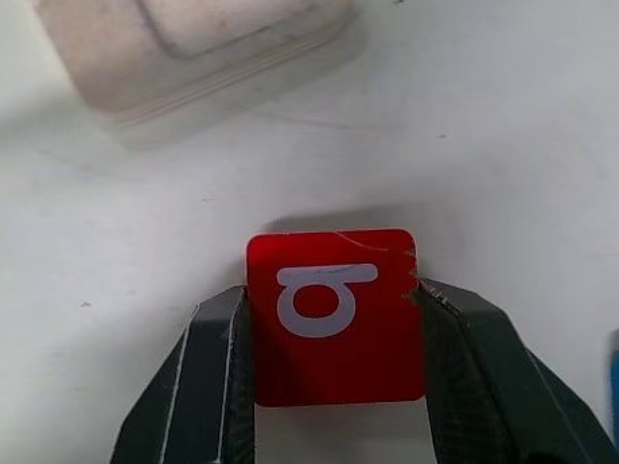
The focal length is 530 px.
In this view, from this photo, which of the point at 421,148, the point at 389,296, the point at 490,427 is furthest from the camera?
the point at 421,148

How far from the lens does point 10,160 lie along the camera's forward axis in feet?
0.367

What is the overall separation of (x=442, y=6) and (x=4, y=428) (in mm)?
136

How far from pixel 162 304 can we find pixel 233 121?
1.68 inches

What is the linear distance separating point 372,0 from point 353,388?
0.298 feet

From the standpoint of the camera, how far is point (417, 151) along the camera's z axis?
0.125 m

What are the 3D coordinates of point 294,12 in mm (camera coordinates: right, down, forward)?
(-4, -50, 126)

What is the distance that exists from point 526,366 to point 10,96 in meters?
0.114

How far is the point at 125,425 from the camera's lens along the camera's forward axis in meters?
0.063

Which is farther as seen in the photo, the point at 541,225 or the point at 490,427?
the point at 541,225

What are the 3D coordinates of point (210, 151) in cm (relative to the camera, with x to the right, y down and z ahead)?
(-2.2, -1.7, 11.7)

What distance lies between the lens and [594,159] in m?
0.130

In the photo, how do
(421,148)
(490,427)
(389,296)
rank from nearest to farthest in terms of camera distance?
(490,427), (389,296), (421,148)

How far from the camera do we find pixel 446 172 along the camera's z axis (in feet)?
0.408

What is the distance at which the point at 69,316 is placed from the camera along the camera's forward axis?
10.7cm

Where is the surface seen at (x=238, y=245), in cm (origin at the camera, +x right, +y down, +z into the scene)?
(-1.5, 0.3, 11.4)

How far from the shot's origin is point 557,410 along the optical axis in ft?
0.207

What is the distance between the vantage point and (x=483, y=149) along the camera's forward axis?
127mm

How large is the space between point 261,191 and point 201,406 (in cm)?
6.2

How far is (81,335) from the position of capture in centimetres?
10.6

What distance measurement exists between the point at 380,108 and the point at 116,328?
0.076 metres

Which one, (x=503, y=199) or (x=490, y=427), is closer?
(x=490, y=427)
